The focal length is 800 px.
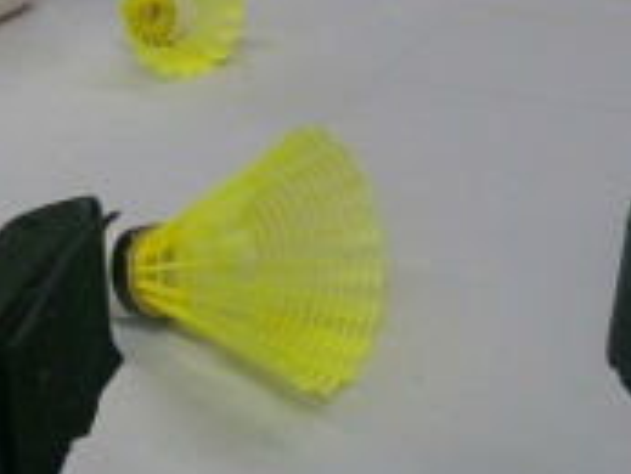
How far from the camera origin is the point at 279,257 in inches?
8.22

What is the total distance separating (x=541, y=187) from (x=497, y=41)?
0.14 metres

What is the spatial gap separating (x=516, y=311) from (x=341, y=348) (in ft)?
0.17

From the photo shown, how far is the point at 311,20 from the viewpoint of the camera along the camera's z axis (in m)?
0.44

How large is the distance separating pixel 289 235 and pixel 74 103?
202mm

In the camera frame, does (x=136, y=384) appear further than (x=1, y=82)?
No

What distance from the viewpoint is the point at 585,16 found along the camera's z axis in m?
0.41

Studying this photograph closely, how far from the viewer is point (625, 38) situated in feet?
1.24

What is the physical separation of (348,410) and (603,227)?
0.11 metres

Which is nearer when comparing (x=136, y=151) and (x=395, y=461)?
(x=395, y=461)

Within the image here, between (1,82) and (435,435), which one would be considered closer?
(435,435)

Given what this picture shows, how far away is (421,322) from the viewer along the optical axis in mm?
220

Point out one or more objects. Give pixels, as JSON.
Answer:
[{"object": "yellow mesh-skirted plastic shuttlecock", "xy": [275, 260]}]

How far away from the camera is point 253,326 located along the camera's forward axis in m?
0.20

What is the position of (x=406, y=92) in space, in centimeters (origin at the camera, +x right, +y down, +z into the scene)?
(4.0, -6.3, 34.6)

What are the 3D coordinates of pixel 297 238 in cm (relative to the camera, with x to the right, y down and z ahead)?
(-0.5, 0.0, 21.0)

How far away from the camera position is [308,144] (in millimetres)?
199

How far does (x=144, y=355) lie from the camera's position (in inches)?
8.53
